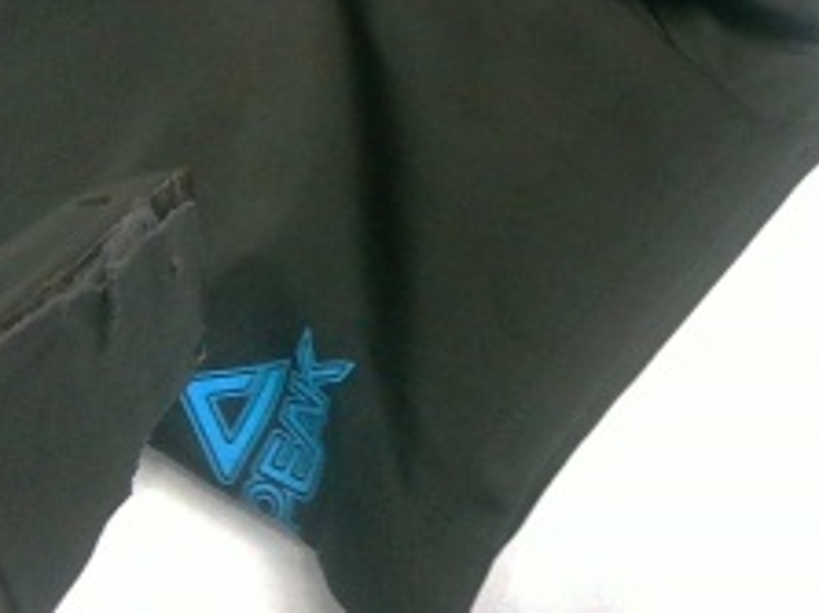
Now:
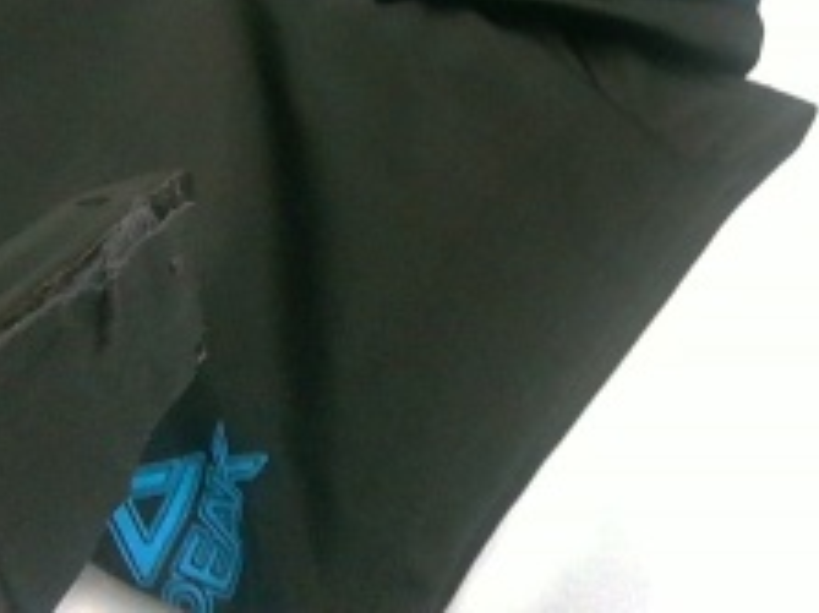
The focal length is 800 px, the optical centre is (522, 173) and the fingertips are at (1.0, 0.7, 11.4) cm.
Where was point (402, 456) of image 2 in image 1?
[481, 380]
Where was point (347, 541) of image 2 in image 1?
[428, 454]
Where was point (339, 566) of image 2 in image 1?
[419, 478]
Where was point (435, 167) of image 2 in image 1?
[512, 109]
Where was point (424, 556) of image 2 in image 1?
[500, 476]
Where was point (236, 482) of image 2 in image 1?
[322, 386]
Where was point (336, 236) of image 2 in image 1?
[415, 169]
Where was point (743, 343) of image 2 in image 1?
[815, 303]
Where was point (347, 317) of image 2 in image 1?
[427, 245]
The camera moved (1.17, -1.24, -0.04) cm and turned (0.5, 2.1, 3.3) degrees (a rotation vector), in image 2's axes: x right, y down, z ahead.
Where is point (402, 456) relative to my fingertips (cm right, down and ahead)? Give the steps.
Match in image 1: (481, 380)
Lens distortion: small
Without the rotation = (481, 380) rotated by (-0.5, -2.1, -3.3) degrees = (464, 391)
Parallax in y = 391 - 456 = -65 px
Pixels from centre = 391 - 173 = 218 px
Depth = (focal length * move down - pixels from centre * move ahead) / parallax = (800 * (-1.24) - 218 * (-0.04)) / (-65) = (-992 - (-8.72)) / (-65) = -983.28 / (-65) = 15.1 cm
Right of the camera = (x - centre x) * depth / focal length = (402 - 522) * 15.1 / 800 = -2.3 cm
Down from the camera = (y - centre y) * depth / focal length = (456 - 173) * 15.1 / 800 = 5.3 cm
From the fingertips = (right, down, depth) - fingertips = (-2.3, 5.3, 15.1) - (1.0, 0.7, 11.4) = (-3.3, 4.6, 3.7) cm
Between the fingers? no
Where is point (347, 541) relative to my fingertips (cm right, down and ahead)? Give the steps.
Match in image 1: (428, 454)
Lens distortion: small
Without the rotation = (428, 454) rotated by (-0.5, -2.1, -3.3) degrees = (415, 469)
Parallax in y = 469 - 541 = -72 px
Pixels from centre = 469 - 173 = 296 px
Depth = (focal length * move down - pixels from centre * move ahead) / parallax = (800 * (-1.24) - 296 * (-0.04)) / (-72) = (-992 - (-11.84)) / (-72) = -980.16 / (-72) = 13.6 cm
Right of the camera = (x - centre x) * depth / focal length = (347 - 522) * 13.6 / 800 = -3.0 cm
Down from the camera = (y - centre y) * depth / focal length = (541 - 173) * 13.6 / 800 = 6.3 cm
From the fingertips = (right, down, depth) - fingertips = (-3.0, 6.3, 13.6) - (1.0, 0.7, 11.4) = (-4.0, 5.6, 2.2) cm
Between the fingers? no
